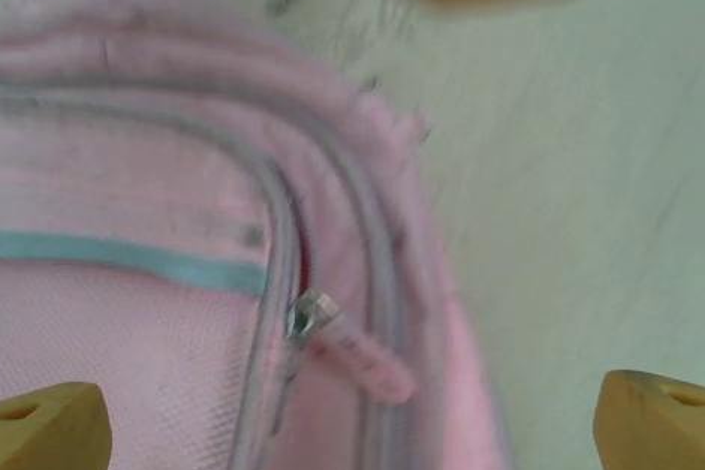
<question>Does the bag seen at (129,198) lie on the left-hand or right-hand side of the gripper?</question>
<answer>Left.</answer>
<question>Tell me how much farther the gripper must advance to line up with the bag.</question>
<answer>~10.2 cm.</answer>
